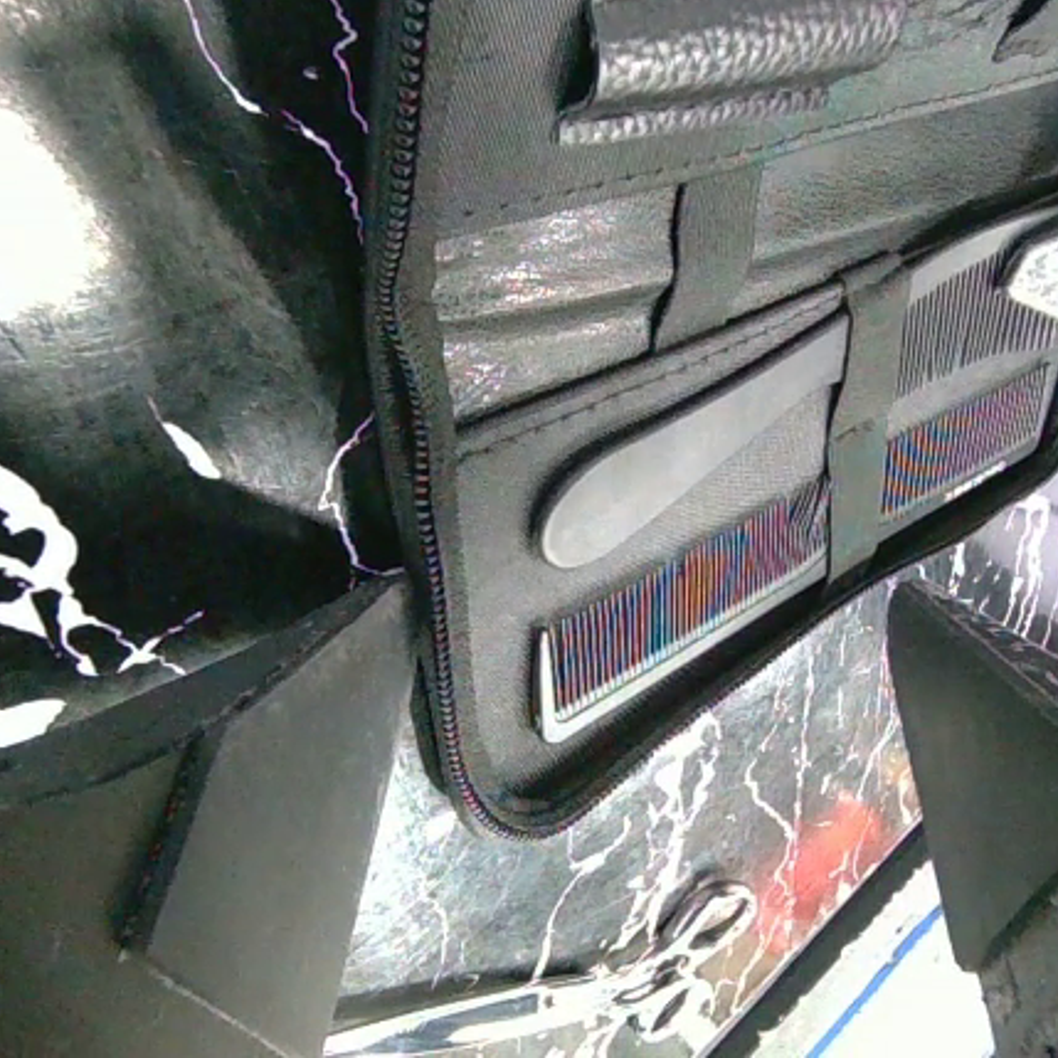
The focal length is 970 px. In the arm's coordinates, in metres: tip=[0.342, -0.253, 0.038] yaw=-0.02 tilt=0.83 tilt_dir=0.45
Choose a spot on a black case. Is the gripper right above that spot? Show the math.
Black case: pixel (701, 119)
Going straight down, the gripper lands at: (567, 548)
Gap right in the picture ≈ 0.022 m
Gap up in the picture ≈ 0.066 m
Picture right, in the arm's axes = (cos(yaw), sin(yaw)) = (cos(-0.02), sin(-0.02)) = (1.000, -0.020)
Picture up, in the arm's axes = (-sin(yaw), cos(yaw)) = (0.020, 1.000)
Move = gap right × picture right + gap up × picture up = 0.022 × (1.000, -0.020) + 0.066 × (0.020, 1.000) = (0.023, 0.066) m
Goal = tip + move = (0.342, -0.253) + (0.023, 0.066) = (0.365, -0.187) m
Distance to move = √(0.023² + 0.066²) = 0.070 m
Lined up (within 0.02 m)? 0.070 ≥ 0.02, so no
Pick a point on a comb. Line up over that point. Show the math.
Comb: pixel (620, 644)
Going straight down, the gripper lands at: (567, 548)
Gap right in the picture ≈ 0.012 m
Gap up in the picture ≈ -0.028 m
Picture right, in the arm's axes = (cos(yaw), sin(yaw)) = (cos(-0.02), sin(-0.02)) = (1.000, -0.020)
Picture up, in the arm's axes = (-sin(yaw), cos(yaw)) = (0.020, 1.000)
Move = gap right × picture right + gap up × picture up = 0.012 × (1.000, -0.020) + (-0.028) × (0.020, 1.000) = (0.011, -0.028) m
Goal = tip + move = (0.342, -0.253) + (0.011, -0.028) = (0.353, -0.281) m
Distance to move = √(0.011² + (-0.028)²) = 0.030 m
Lined up before moving (within 0.02 m)? 0.030 ≥ 0.02, so no
